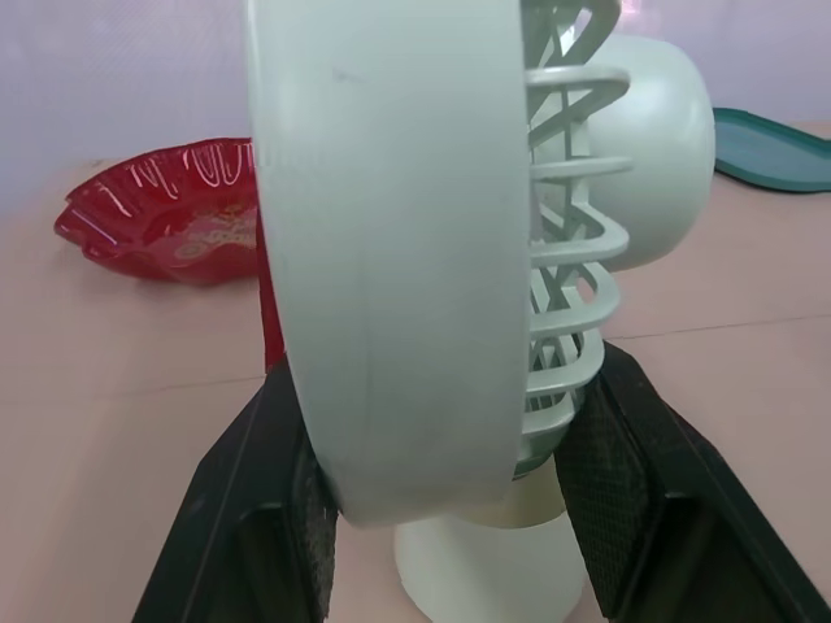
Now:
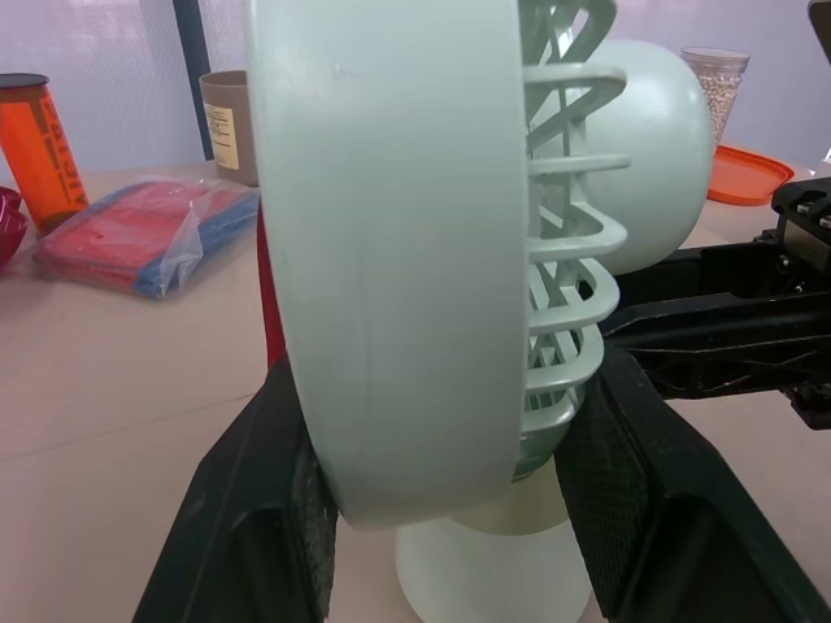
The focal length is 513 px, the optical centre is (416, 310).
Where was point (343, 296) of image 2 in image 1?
moved
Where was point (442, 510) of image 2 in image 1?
on the gripper
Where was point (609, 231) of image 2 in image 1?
on the gripper
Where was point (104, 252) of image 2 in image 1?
hidden
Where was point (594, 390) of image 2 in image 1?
on the gripper
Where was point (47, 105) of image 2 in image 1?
hidden
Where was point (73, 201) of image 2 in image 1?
hidden
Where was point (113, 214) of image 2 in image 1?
hidden
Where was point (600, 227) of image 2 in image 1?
on the gripper
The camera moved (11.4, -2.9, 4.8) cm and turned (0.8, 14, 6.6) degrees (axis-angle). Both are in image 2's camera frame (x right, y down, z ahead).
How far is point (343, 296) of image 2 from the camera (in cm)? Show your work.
Match in image 1: it moved, so can't triangulate
Estimated depth ≈ 5.5 cm
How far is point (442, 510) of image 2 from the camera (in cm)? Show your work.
Match in image 1: it moves with the camera, so can't triangulate
Estimated depth ≈ 6.9 cm
